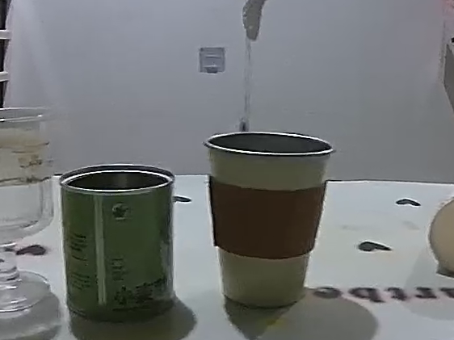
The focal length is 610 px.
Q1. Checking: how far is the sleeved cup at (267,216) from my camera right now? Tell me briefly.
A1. 14.6 in from the camera.

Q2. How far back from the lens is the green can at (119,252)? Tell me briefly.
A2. Somewhere near 13.7 in.

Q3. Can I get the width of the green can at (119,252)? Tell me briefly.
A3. It measures about 2.8 in.

